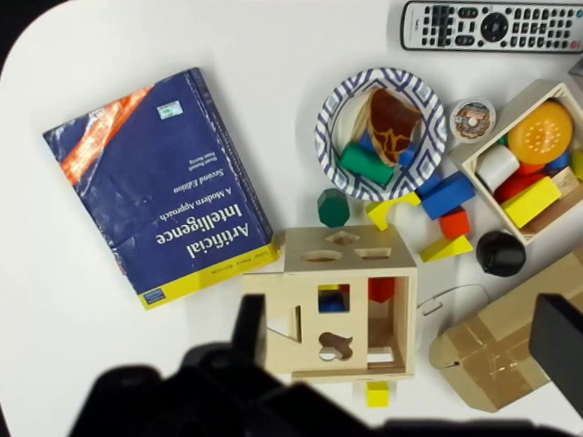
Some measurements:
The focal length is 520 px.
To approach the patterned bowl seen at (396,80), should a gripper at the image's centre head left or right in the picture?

Right

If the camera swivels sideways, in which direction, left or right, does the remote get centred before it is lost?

Right

